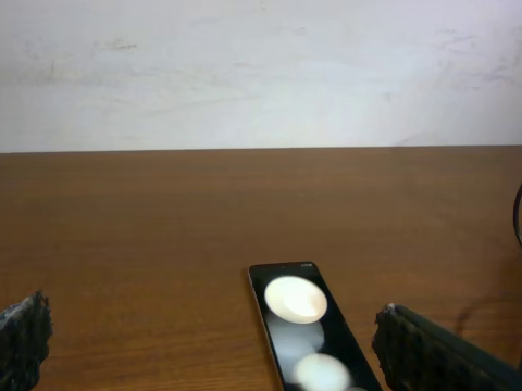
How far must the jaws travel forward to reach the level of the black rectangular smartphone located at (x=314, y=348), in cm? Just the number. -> 12.8
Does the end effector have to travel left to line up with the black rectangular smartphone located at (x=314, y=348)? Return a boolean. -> false
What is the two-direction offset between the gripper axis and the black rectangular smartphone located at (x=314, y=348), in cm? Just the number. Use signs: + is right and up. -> 7.6, -16.1
